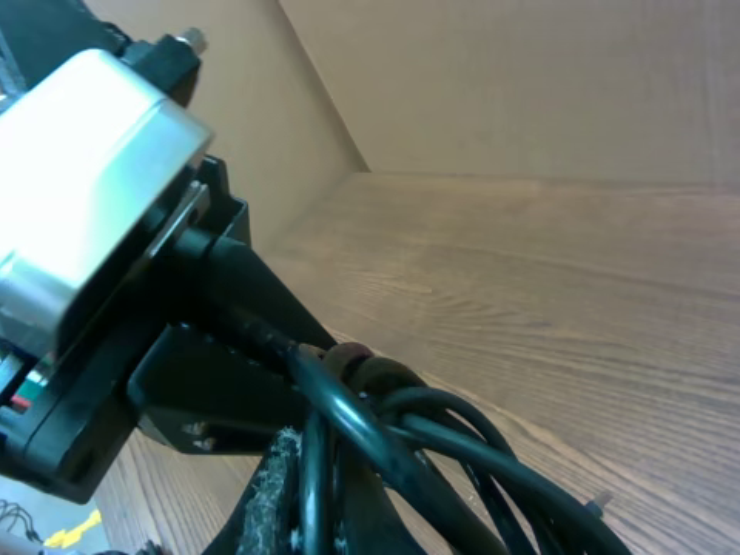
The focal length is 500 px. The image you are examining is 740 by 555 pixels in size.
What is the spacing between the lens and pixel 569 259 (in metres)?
0.65

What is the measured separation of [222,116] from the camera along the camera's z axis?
0.96 metres

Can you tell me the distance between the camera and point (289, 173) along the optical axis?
1.08 meters

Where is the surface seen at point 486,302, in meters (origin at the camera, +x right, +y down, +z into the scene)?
(0.149, 0.033, 0.661)

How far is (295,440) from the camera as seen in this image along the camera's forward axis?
8.7 centimetres

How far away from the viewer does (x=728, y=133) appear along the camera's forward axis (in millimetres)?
578

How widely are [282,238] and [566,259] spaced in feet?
2.06

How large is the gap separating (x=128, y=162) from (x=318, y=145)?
1.07 meters

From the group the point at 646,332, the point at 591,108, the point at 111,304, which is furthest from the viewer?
the point at 591,108

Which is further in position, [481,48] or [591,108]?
[481,48]

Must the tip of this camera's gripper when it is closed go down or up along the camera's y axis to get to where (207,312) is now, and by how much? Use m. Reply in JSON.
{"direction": "up", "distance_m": 0.025}

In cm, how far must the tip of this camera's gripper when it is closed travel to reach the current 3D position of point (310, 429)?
1.0

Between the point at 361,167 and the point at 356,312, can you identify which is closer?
the point at 356,312

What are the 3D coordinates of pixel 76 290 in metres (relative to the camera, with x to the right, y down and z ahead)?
(-0.039, 0.002, 0.062)

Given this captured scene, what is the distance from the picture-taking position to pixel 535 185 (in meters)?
0.80

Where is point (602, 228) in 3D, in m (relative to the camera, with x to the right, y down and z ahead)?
(0.294, -0.062, 0.663)

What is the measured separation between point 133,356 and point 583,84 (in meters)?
0.68

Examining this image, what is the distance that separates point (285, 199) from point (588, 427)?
2.584ft

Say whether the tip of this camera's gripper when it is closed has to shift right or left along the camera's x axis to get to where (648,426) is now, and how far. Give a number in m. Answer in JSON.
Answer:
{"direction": "right", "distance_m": 0.251}

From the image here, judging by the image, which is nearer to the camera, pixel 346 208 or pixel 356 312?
pixel 356 312

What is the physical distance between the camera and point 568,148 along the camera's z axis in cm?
73.3

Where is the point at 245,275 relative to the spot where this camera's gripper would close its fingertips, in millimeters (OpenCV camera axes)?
(-25, -35, 38)

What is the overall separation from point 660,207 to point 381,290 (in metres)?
0.38

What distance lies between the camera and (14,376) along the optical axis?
10.7cm

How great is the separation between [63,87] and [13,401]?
0.07m

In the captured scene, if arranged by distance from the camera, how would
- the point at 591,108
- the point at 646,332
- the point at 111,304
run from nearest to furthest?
the point at 111,304, the point at 646,332, the point at 591,108

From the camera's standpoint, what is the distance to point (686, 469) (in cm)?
42.0
